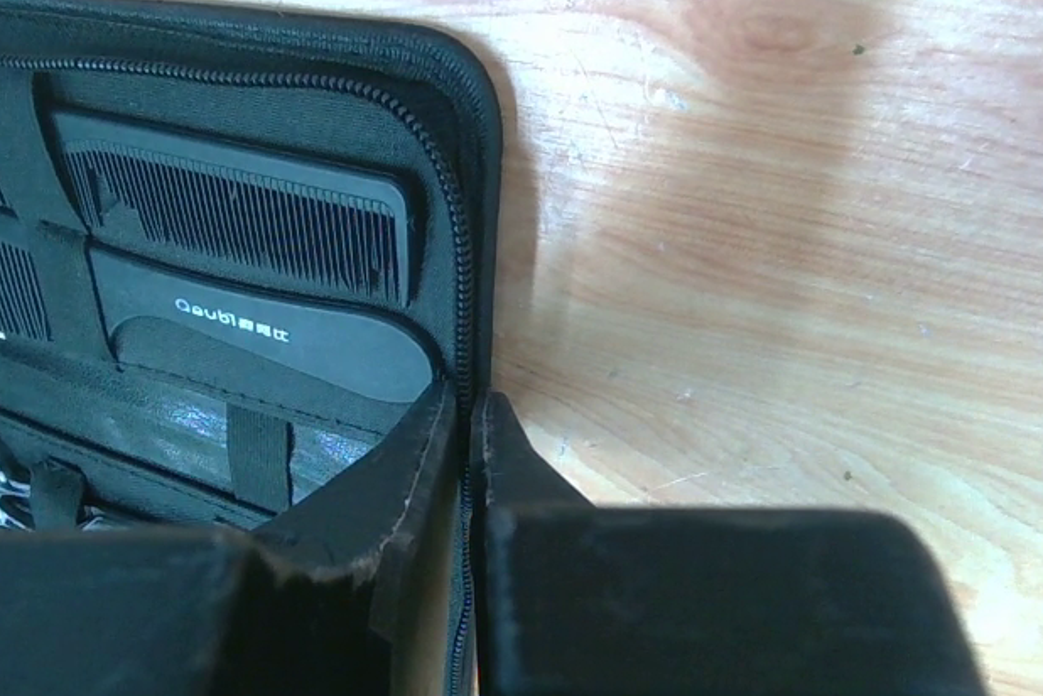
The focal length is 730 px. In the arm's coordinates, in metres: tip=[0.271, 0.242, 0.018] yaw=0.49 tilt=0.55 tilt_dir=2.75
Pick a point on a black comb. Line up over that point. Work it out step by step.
Black comb: pixel (289, 215)
Spot straight below the gripper: (471, 391)
Offset right in the picture ≈ -0.033 m
Offset up in the picture ≈ 0.037 m
Picture right, in the arm's axes = (cos(yaw), sin(yaw)) = (cos(0.49), sin(0.49)) = (0.882, 0.471)
Picture up, in the arm's axes = (-sin(yaw), cos(yaw)) = (-0.471, 0.882)
Move = offset right * picture right + offset up * picture up = -0.033 * (0.882, 0.471) + 0.037 * (-0.471, 0.882) = (-0.047, 0.017) m
New position = tip + move = (0.271, 0.242) + (-0.047, 0.017) = (0.224, 0.259) m
Distance to move = sqrt((-0.047)^2 + 0.017^2) = 0.050 m
Lined up before moving (within 0.02 m)? 0.050 >= 0.02, so no
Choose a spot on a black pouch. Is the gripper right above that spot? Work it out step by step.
Black pouch: pixel (140, 223)
Spot straight below the gripper: (471, 391)
Offset right in the picture ≈ -0.074 m
Offset up in the picture ≈ 0.031 m
Picture right, in the arm's axes = (cos(yaw), sin(yaw)) = (cos(0.49), sin(0.49)) = (0.882, 0.471)
Picture up, in the arm's axes = (-sin(yaw), cos(yaw)) = (-0.471, 0.882)
Move = offset right * picture right + offset up * picture up = -0.074 * (0.882, 0.471) + 0.031 * (-0.471, 0.882) = (-0.080, -0.008) m
New position = tip + move = (0.271, 0.242) + (-0.080, -0.008) = (0.191, 0.234) m
Distance to move = sqrt((-0.080)^2 + (-0.008)^2) = 0.080 m
Lined up (within 0.02 m)? 0.080 >= 0.02, so no
